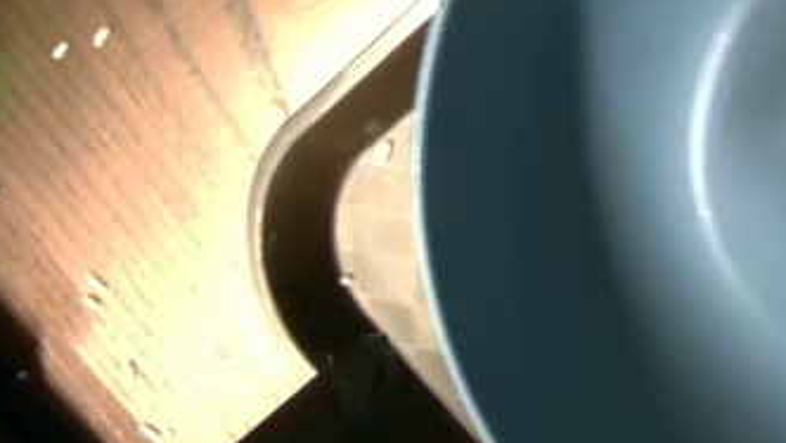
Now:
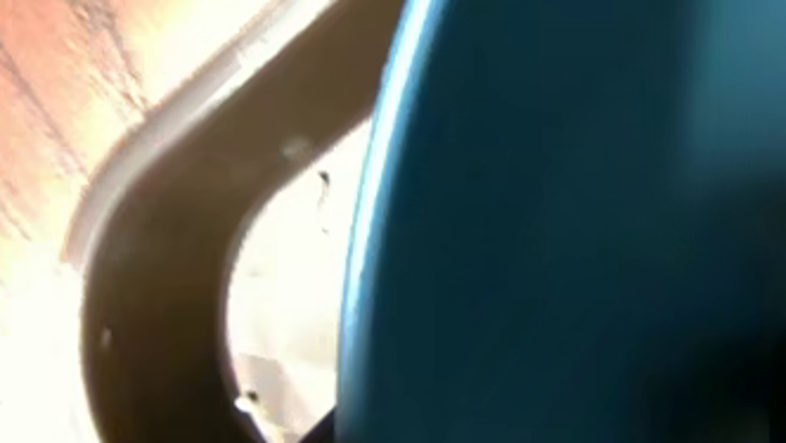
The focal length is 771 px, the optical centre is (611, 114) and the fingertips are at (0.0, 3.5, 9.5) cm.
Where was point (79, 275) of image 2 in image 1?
[258, 207]
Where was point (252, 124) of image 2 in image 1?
[348, 116]
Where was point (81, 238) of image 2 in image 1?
[261, 181]
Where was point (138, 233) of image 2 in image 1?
[290, 178]
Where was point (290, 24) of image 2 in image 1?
[371, 61]
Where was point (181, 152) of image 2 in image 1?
[310, 135]
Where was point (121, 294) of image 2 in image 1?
[282, 213]
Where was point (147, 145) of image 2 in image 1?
[292, 132]
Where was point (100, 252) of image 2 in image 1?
[271, 189]
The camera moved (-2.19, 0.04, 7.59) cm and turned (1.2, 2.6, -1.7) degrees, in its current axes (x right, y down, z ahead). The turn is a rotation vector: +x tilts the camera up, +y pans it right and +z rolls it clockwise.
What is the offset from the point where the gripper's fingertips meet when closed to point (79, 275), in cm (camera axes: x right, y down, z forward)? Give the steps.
Same point in image 1: (258, 207)
Lens distortion: small
Corrected for the turn = (258, 207) rotated by (-1.2, -2.6, 1.7) degrees = (211, 214)
Parallax in x = 211 - 79 = 132 px
Pixels from centre = 211 - 611 = -400 px
Depth = (focal length × move right - pixels from centre × move ahead) / parallax = (771 × (-2.19) - (-400) × 7.59) / 132 = (-1688.49 - (-3036)) / 132 = 1347.51 / 132 = 10.2 cm
Right of the camera = (x - centre x) × depth / focal length = (79 - 611) × 10.2 / 771 = -7.0 cm
Down from the camera = (y - centre y) × depth / focal length = (275 - 114) × 10.2 / 771 = 2.1 cm
Offset = (right, down, depth) - fingertips = (-7.0, 2.1, 10.2) - (0.0, 3.5, 9.5) = (-7.0, -1.4, 0.7) cm
Between the fingers? no
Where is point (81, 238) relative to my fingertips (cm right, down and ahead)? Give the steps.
Same point in image 1: (261, 181)
Lens distortion: small
Corrected for the turn = (261, 181) rotated by (-1.2, -2.6, 1.7) degrees = (215, 188)
Parallax in x = 215 - 81 = 134 px
Pixels from centre = 215 - 611 = -396 px
Depth = (focal length × move right - pixels from centre × move ahead) / parallax = (771 × (-2.19) - (-396) × 7.59) / 134 = (-1688.49 - (-3005.64)) / 134 = 1317.15 / 134 = 9.8 cm
Right of the camera = (x - centre x) × depth / focal length = (81 - 611) × 9.8 / 771 = -6.7 cm
Down from the camera = (y - centre y) × depth / focal length = (238 - 114) × 9.8 / 771 = 1.6 cm
Offset = (right, down, depth) - fingertips = (-6.7, 1.6, 9.8) - (0.0, 3.5, 9.5) = (-6.7, -1.9, 0.3) cm
Between the fingers? no
